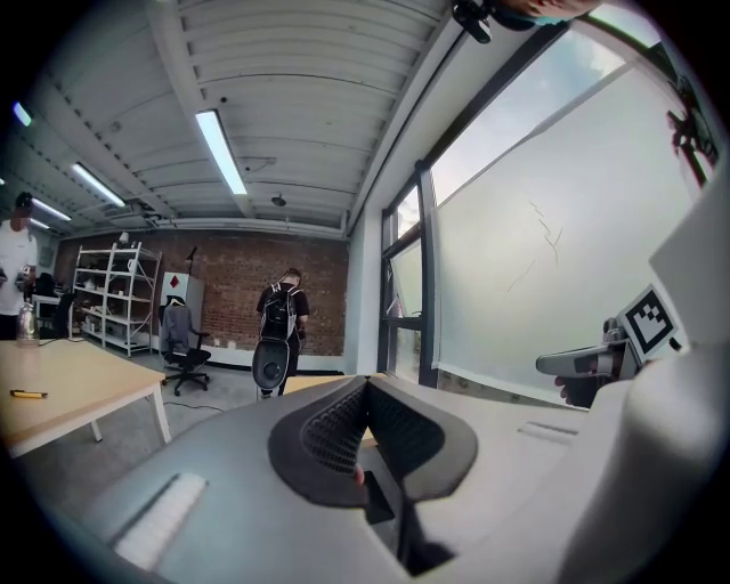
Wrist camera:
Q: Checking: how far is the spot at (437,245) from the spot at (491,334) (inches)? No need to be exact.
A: 31 inches.
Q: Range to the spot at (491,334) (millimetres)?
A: 794 millimetres.
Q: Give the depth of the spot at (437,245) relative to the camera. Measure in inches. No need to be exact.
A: 51 inches.
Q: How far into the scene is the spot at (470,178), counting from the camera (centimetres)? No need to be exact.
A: 94 centimetres.
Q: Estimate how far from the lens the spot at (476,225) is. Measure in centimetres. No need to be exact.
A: 93 centimetres.
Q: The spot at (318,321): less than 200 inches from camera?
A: Yes.
